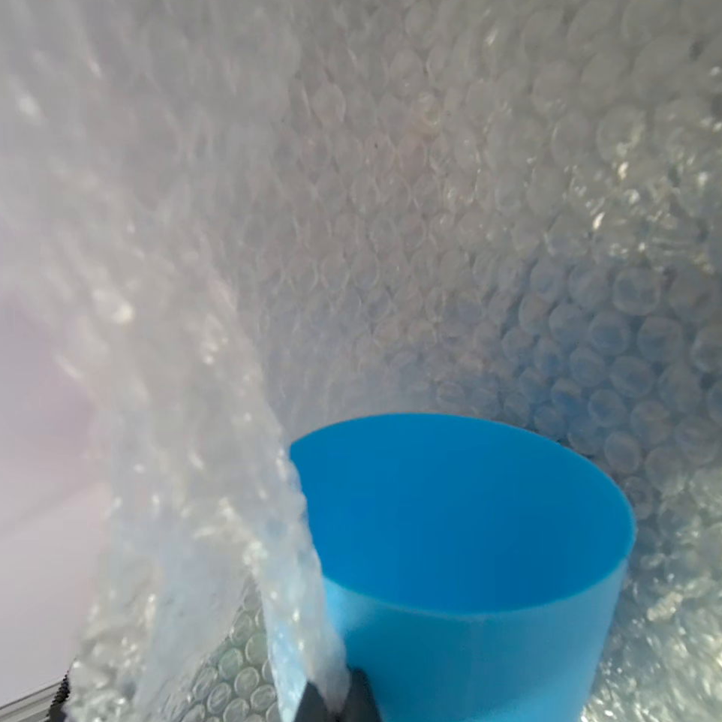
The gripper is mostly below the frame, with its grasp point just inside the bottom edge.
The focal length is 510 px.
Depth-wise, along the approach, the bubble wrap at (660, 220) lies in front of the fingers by 51mm.
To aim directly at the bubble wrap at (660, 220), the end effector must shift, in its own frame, up.
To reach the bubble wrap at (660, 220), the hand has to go right.
